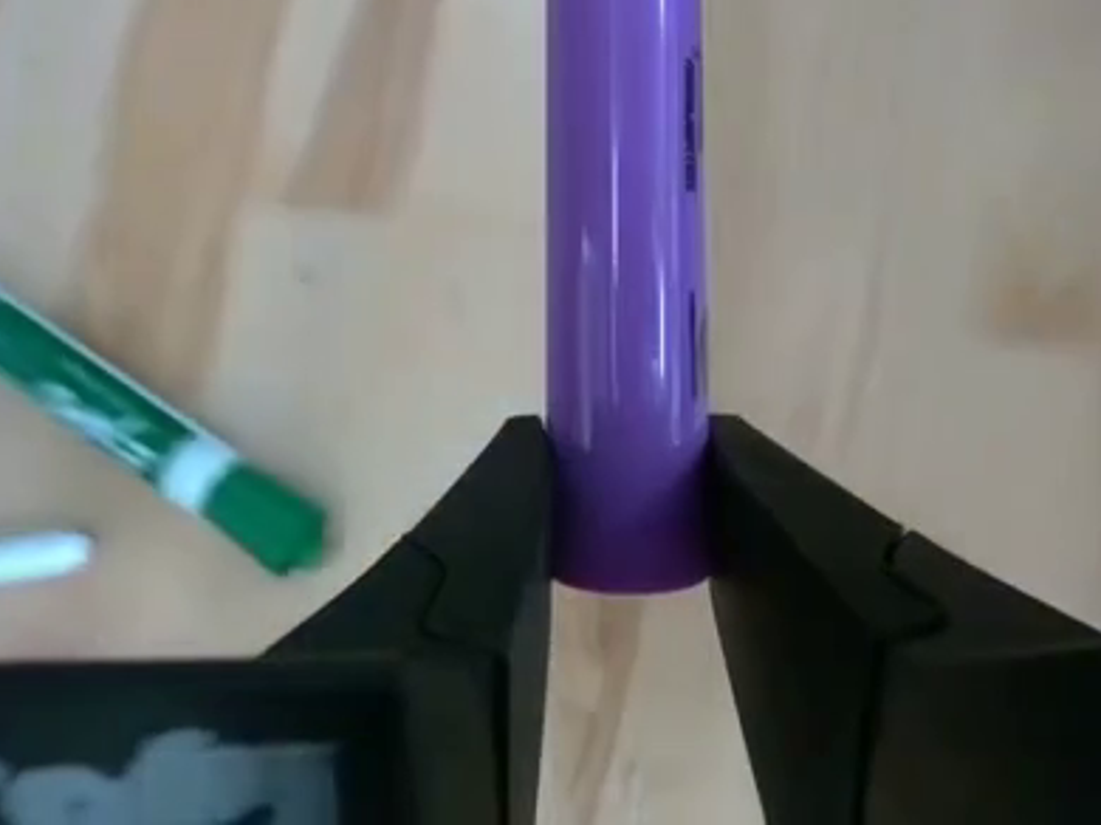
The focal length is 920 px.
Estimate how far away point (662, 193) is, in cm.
9.8
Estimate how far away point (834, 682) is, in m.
0.067
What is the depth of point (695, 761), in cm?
19.1
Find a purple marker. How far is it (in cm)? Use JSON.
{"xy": [625, 9], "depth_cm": 9.9}
